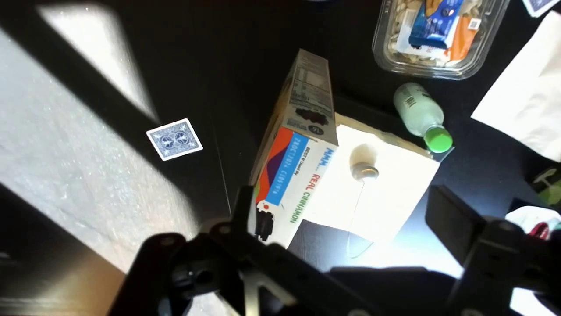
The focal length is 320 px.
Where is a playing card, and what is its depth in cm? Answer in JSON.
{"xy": [174, 138], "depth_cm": 59.3}
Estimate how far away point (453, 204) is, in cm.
13.7
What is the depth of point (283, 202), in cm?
27.5
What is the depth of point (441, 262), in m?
0.667
